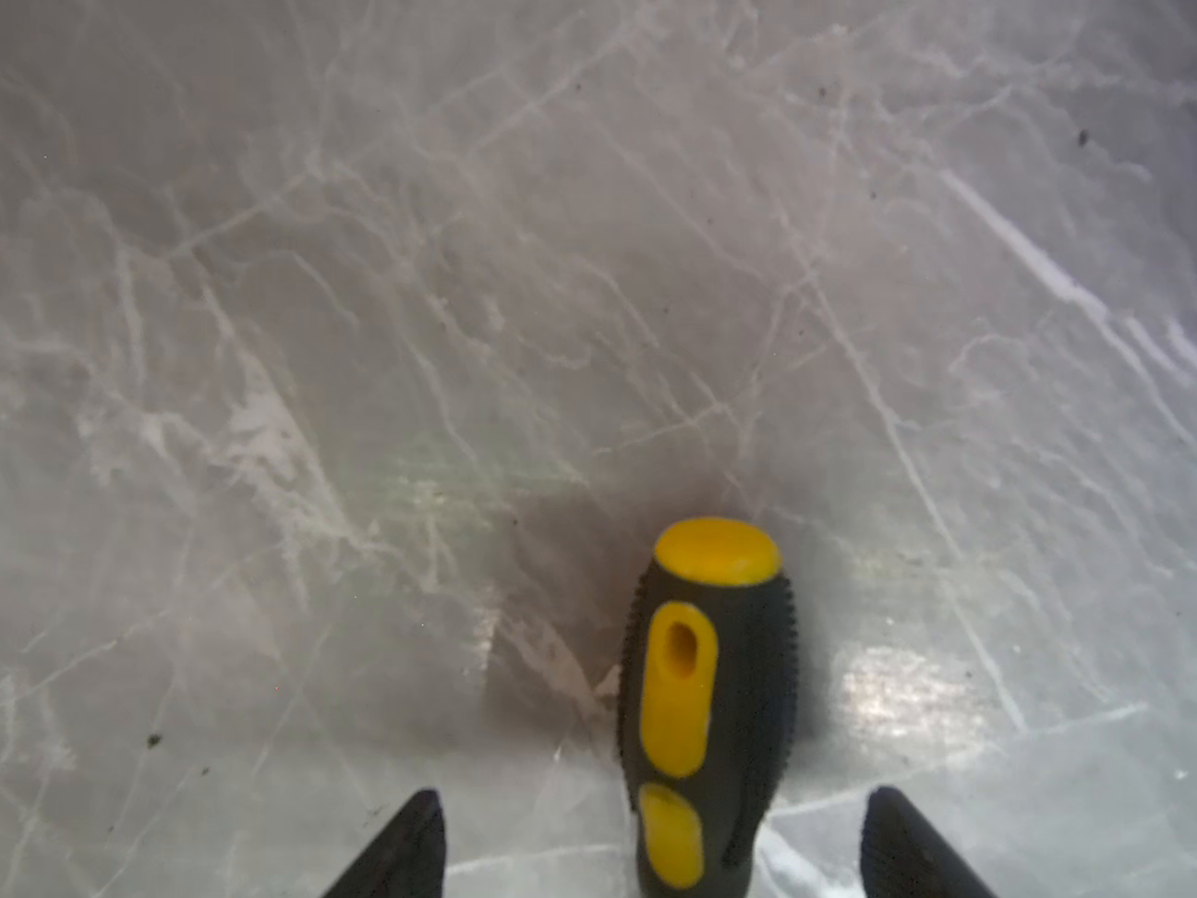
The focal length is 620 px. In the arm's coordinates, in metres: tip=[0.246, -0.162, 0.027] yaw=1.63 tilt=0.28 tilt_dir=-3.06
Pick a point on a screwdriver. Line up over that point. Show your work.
Screwdriver: pixel (707, 696)
Going straight down, the gripper lands at: (660, 832)
Error right in the image ≈ 0.006 m
Error up in the image ≈ 0.024 m
Image right, in the arm's axes = (cos(yaw), sin(yaw)) = (cos(1.63), sin(1.63)) = (-0.059, 0.998)
Image up, in the arm's axes = (-sin(yaw), cos(yaw)) = (-0.998, -0.059)
Move = error right × image right + error up × image up = 0.006 × (-0.059, 0.998) + 0.024 × (-0.998, -0.059) = (-0.024, 0.005) m
Goal = tip + move = (0.246, -0.162) + (-0.024, 0.005) = (0.222, -0.157) m
Distance to move = √((-0.024)² + 0.005²) = 0.025 m
Already lined up (within 0.02 m)? 0.025 ≥ 0.02, so no
